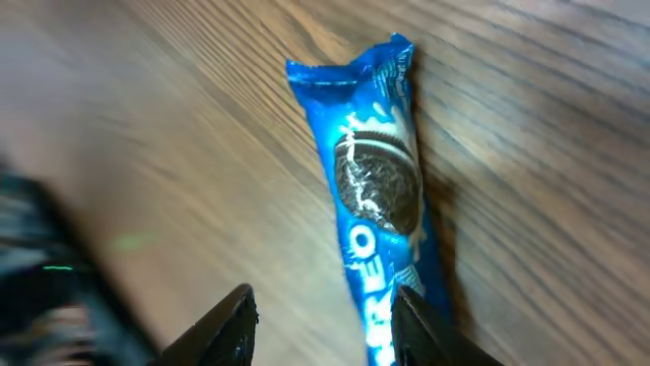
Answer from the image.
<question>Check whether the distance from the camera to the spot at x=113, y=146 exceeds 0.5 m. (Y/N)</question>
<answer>N</answer>
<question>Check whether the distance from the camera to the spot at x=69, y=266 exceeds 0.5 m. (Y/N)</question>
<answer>N</answer>
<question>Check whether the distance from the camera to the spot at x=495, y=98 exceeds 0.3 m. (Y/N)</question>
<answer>N</answer>
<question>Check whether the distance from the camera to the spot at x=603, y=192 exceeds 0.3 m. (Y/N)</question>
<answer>N</answer>
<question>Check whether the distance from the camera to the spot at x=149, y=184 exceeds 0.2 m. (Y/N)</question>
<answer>Y</answer>
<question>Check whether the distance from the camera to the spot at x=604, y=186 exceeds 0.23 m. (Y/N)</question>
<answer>N</answer>
